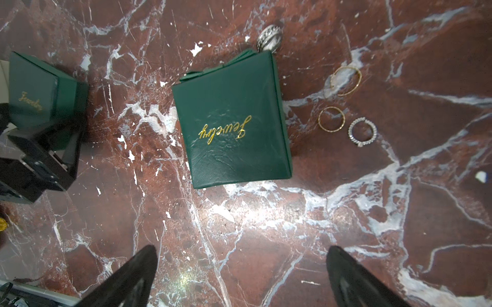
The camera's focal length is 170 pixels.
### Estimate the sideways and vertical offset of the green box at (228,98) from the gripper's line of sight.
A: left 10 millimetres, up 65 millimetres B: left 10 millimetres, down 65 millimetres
A: left 10 millimetres, up 65 millimetres

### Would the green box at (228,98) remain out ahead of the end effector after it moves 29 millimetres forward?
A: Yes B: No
A: Yes

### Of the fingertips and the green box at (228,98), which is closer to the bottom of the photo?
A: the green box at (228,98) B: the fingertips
B: the fingertips

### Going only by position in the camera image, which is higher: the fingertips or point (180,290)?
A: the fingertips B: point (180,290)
A: the fingertips

